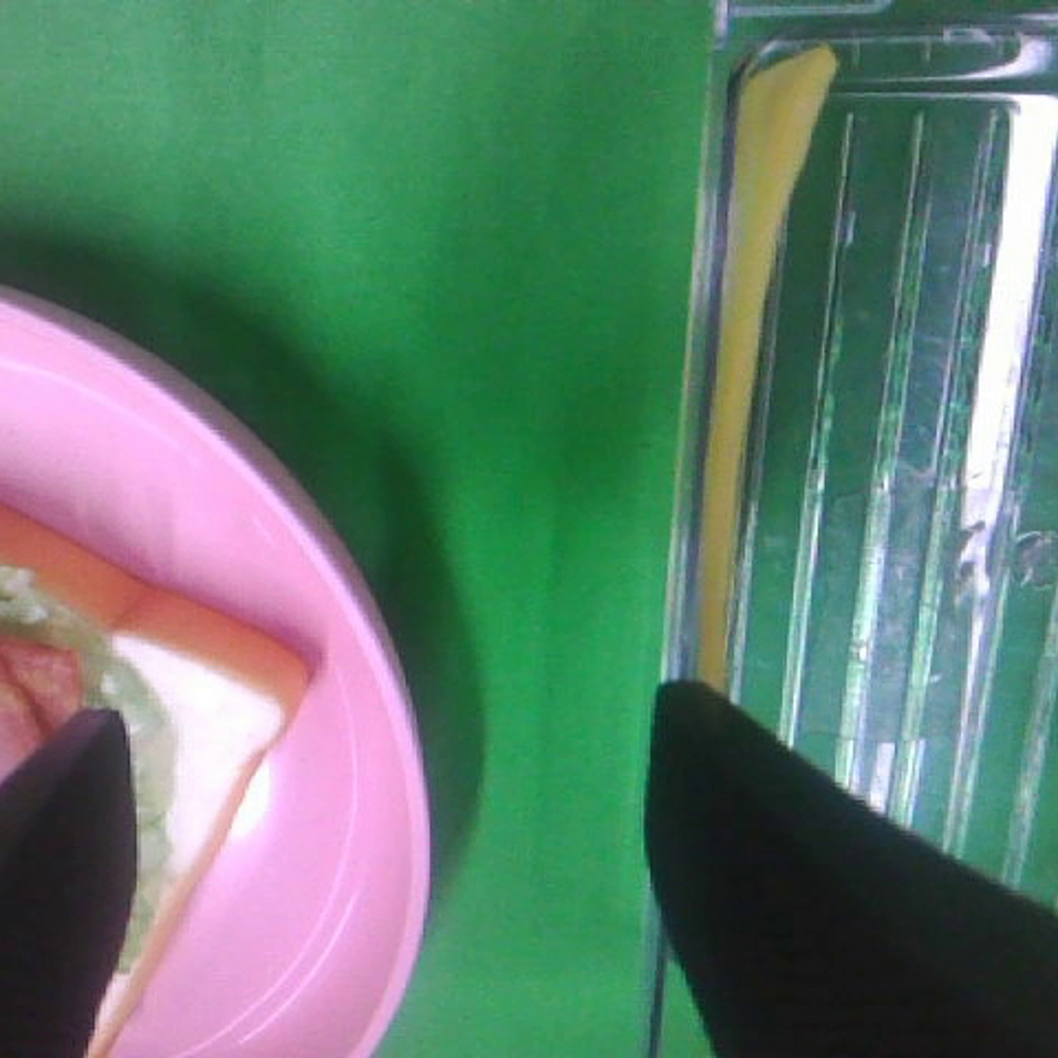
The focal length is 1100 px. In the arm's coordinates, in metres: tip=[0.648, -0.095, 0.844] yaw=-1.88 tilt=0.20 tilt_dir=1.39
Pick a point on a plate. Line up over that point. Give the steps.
Plate: at (25, 402)
Going straight down, the gripper lands at: (464, 443)
Gap right in the image ≈ -0.089 m
Gap up in the image ≈ 0.005 m
Image right, in the arm's axes = (cos(yaw), sin(yaw)) = (cos(-1.88), sin(-1.88)) = (-0.304, -0.953)
Image up, in the arm's axes = (-sin(yaw), cos(yaw)) = (0.953, -0.304)
Move = gap right · image right + gap up · image up = -0.089 · (-0.304, -0.953) + 0.005 · (0.953, -0.304) = (0.032, 0.083) m
Target = tip + move = (0.648, -0.095) + (0.032, 0.083) = (0.680, -0.012) m
Distance to move = √(0.032² + 0.083²) = 0.089 m
Lined up before the move (within 0.02 m)? 0.089 ≥ 0.02, so no
